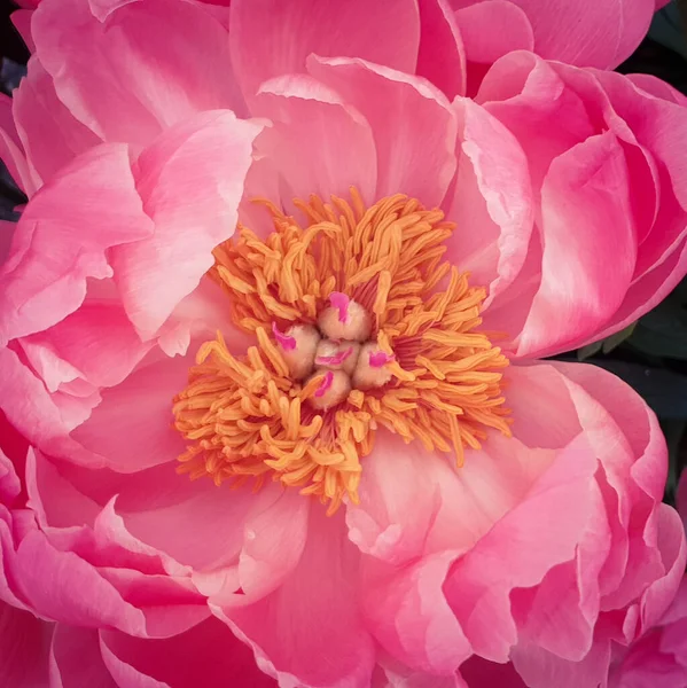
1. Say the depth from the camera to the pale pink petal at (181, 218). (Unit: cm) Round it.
Roughly 25 cm
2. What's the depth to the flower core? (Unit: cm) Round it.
Roughly 29 cm
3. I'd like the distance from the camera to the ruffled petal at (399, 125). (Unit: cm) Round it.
Roughly 28 cm
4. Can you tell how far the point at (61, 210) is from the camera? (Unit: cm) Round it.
Roughly 25 cm
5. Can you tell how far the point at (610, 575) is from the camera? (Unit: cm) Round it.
Roughly 26 cm
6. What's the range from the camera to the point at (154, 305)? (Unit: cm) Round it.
Roughly 25 cm
